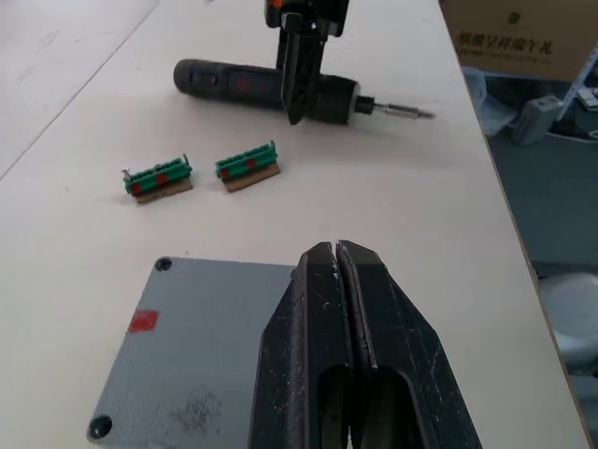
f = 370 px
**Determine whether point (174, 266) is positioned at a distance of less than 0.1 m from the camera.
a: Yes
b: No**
b

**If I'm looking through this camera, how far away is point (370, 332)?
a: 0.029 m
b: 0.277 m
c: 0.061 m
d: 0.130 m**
c

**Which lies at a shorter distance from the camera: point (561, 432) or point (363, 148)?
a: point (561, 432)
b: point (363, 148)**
a

